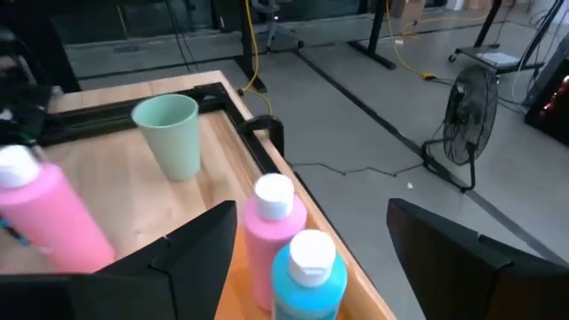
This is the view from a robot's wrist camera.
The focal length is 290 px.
Question: An arrow drawn on the photo from the mint-green cup to the pink bottle seen at (44, 212) points which way horizontally, left or right?
Answer: left

Question: Would the pink bottle seen at (44, 212) need a longer hook than the mint-green cup to pull it in to the camera?
Answer: no

Question: An arm moving in from the image's left side grabs the first object it reaches horizontally. Which is it, the mint-green cup or the pink bottle seen at (44, 212)?
Answer: the pink bottle

Question: Subtracting the camera distance of the mint-green cup from that of the pink bottle seen at (44, 212), is the result negative or positive?
Answer: negative

Question: If you crop this photo a little at a time from the top edge, which of the pink bottle seen at (44, 212) or the mint-green cup gets cut off first?
Answer: the mint-green cup

